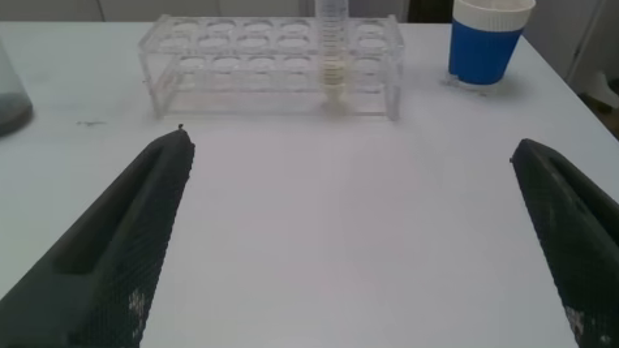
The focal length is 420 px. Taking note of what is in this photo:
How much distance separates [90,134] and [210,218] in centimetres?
17.2

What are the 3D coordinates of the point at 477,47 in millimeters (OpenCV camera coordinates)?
(168, -127, 417)

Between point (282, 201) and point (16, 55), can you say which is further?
point (16, 55)

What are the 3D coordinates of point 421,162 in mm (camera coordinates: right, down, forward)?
(96, -10, 359)

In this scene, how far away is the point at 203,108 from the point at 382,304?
26.4cm

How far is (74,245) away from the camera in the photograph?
0.269ft

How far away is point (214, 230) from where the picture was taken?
308 mm

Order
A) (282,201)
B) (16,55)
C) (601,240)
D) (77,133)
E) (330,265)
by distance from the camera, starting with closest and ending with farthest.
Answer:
(601,240), (330,265), (282,201), (77,133), (16,55)

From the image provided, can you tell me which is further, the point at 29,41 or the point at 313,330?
the point at 29,41

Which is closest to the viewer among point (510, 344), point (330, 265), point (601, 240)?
point (601, 240)

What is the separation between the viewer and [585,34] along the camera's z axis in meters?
1.446

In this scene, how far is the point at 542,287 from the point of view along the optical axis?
0.874 feet

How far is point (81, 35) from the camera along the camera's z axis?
1.894ft

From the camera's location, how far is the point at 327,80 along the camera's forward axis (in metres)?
0.391

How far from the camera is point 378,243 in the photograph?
296 millimetres

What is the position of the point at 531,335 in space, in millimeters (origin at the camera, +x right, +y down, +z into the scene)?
(129, 94, 243)

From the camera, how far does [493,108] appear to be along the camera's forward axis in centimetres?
42.3

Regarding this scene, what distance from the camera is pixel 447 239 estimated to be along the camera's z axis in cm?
29.7

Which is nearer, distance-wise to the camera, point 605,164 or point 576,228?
point 576,228

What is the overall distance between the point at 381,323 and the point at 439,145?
7.36 inches

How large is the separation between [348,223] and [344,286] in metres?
0.053

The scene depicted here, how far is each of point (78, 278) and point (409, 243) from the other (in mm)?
248

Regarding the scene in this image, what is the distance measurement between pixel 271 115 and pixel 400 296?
0.222 meters
